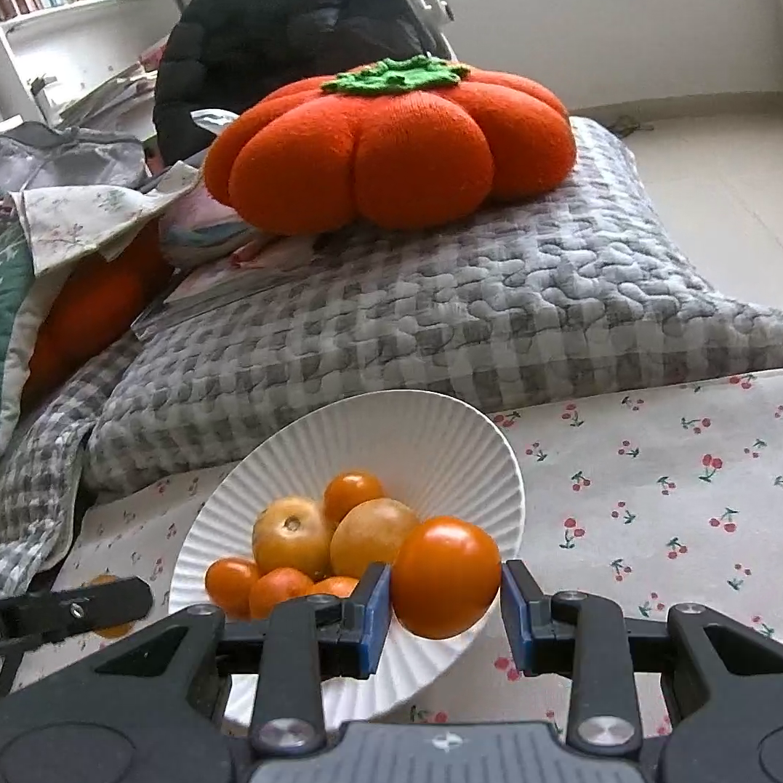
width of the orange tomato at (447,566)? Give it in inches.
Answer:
1.1 inches.
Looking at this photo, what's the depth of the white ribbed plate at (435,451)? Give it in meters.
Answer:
0.309 meters.
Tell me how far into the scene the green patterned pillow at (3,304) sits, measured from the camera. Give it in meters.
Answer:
0.451 meters.
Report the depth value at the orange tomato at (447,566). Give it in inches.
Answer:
5.3 inches.
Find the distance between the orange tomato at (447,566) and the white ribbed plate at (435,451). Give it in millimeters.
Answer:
176 millimeters.
